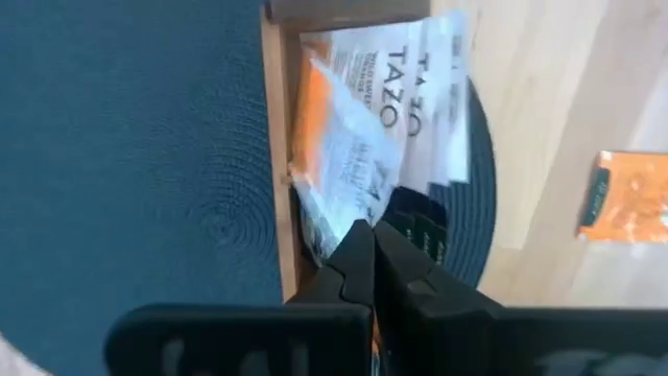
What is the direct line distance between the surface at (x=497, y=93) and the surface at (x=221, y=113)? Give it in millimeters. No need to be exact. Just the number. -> 178
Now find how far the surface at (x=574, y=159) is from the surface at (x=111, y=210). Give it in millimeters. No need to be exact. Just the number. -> 322
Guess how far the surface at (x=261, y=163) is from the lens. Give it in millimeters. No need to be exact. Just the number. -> 225
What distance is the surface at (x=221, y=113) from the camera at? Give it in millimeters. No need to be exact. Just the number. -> 215
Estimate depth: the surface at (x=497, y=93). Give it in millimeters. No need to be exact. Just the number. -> 219
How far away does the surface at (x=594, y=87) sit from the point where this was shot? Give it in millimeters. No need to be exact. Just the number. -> 219
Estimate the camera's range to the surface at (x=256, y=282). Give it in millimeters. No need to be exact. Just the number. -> 251
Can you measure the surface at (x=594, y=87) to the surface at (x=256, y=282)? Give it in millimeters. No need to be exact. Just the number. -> 268
